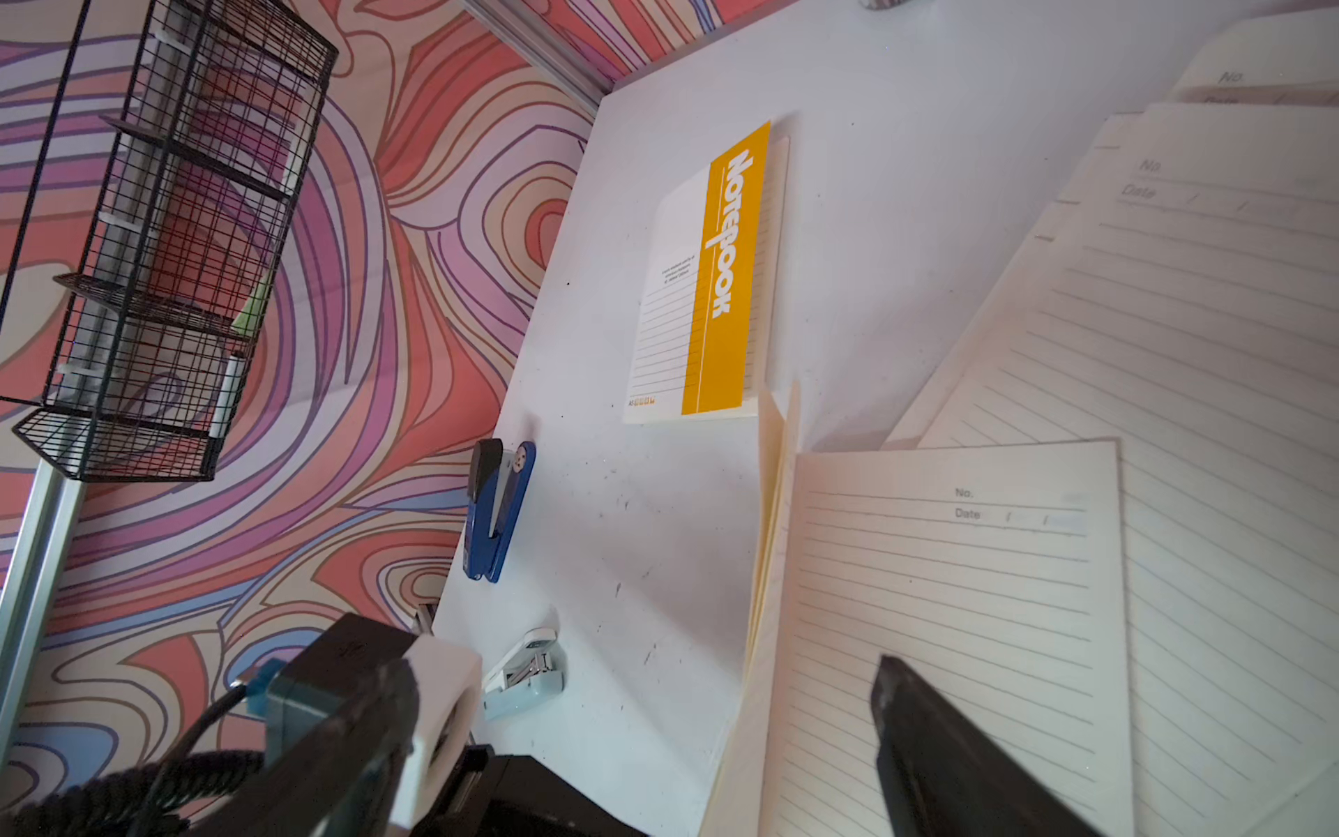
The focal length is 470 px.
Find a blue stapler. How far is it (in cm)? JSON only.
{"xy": [490, 521], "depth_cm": 51.6}
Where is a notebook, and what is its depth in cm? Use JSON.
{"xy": [704, 321], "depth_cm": 36.0}
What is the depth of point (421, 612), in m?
0.668
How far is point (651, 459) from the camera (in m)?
0.385
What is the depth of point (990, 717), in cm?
19.1
